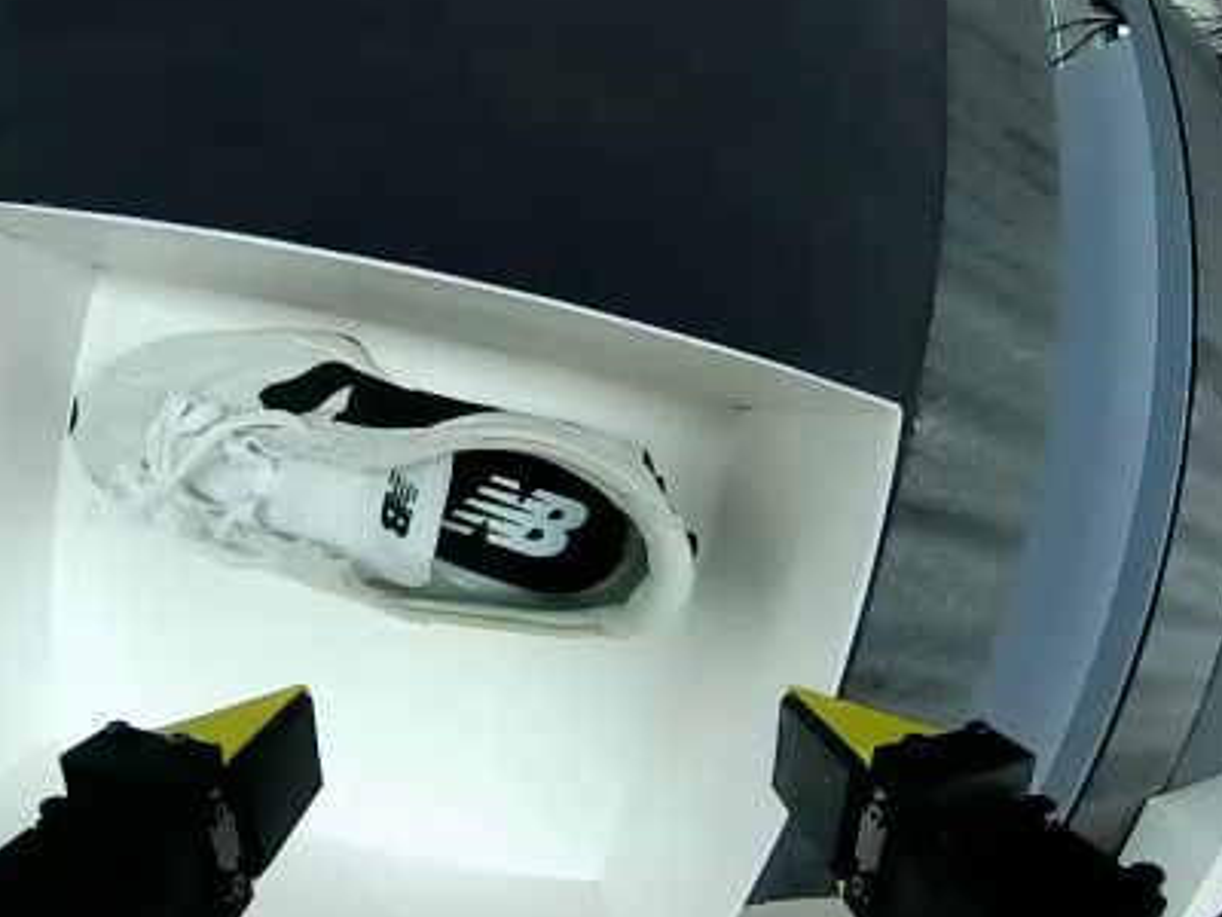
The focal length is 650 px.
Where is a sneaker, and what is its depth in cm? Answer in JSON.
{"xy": [267, 447], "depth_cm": 22.6}
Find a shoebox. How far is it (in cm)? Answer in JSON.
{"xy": [517, 869], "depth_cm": 33.2}
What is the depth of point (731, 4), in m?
0.315
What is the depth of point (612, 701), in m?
0.330
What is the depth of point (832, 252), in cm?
32.9
